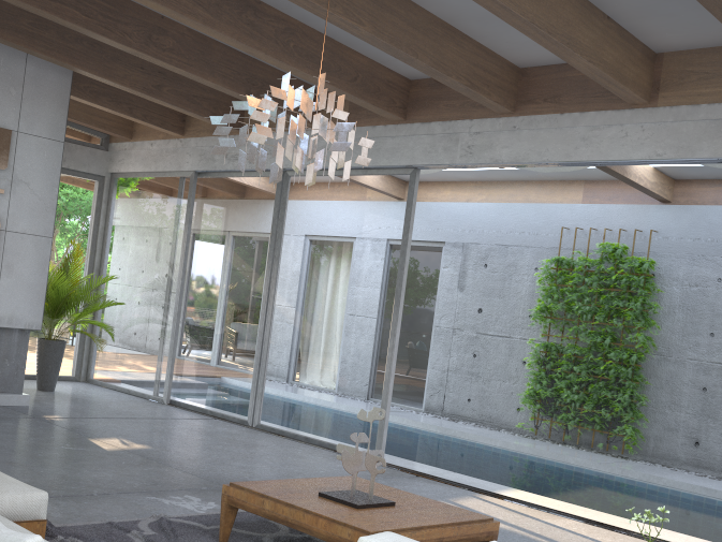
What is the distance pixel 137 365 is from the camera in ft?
37.4

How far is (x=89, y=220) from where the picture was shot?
12.2m

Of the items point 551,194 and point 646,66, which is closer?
point 646,66

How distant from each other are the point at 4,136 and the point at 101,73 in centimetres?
111

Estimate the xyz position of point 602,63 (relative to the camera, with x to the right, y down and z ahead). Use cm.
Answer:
(164, -140, 664)

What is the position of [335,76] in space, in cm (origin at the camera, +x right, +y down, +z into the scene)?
(-22, -163, 809)

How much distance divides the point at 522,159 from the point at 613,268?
170 inches

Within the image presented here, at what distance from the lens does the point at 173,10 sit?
6.88m

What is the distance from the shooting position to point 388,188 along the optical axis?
9.04 meters

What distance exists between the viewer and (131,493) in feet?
20.2

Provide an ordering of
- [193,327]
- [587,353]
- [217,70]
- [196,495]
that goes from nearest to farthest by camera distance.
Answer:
1. [196,495]
2. [217,70]
3. [193,327]
4. [587,353]

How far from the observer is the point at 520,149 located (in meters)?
7.90

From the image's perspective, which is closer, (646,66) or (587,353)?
(646,66)

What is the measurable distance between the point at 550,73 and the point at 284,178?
331cm

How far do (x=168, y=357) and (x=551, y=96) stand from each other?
551 cm

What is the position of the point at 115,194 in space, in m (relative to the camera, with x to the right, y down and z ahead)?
(-3.17, -0.98, 12.17)

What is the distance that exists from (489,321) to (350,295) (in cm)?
433

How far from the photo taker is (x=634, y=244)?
1163cm

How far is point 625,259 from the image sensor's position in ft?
38.3

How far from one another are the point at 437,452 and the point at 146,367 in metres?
3.62

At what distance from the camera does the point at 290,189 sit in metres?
9.99

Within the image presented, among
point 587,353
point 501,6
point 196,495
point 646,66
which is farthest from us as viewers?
point 587,353

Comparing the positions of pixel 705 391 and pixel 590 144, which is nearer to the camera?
pixel 590 144
